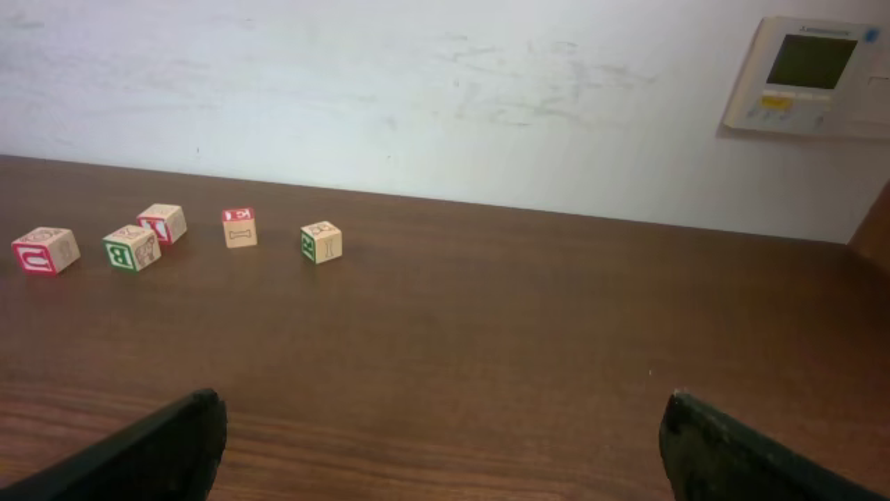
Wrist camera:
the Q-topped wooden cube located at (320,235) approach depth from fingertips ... 13in
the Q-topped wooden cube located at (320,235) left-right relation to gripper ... left
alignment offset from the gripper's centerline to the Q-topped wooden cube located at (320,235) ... left: 5in / down: 4in
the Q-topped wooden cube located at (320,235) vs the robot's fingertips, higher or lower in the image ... higher
